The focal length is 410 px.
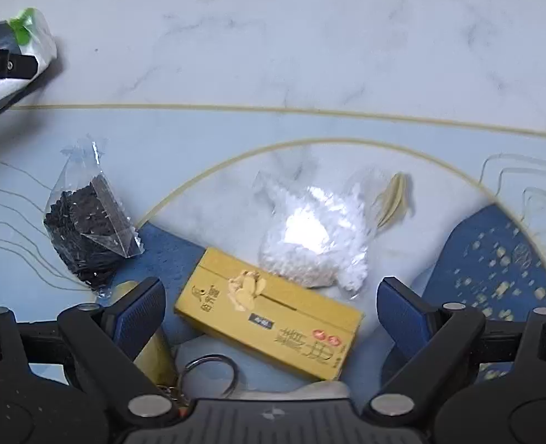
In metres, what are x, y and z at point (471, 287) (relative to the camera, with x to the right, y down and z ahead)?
(0.098, 0.034, 0.187)

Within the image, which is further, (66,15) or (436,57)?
(66,15)

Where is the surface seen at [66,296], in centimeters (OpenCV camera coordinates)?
(-11.1, 4.2, 20.2)

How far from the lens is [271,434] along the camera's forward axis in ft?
0.175

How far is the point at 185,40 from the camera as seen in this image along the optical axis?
0.290 m

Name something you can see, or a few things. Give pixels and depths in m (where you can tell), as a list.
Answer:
- yellow box (269, 314): 0.158 m
- metal ring (209, 375)

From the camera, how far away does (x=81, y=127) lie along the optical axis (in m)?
0.259

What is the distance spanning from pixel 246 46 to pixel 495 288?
22.8 cm

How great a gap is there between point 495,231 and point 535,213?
3.1cm

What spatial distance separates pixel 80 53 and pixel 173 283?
22.6 centimetres

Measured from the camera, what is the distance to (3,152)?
257mm

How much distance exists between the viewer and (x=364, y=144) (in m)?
0.231

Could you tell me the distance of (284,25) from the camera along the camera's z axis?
288mm

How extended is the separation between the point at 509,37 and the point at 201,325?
12.00 inches

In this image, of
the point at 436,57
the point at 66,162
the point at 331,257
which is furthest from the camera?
the point at 436,57

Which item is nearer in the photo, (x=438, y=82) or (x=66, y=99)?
(x=438, y=82)

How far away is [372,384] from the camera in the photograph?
0.172 m

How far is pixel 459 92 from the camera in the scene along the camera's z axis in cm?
24.4
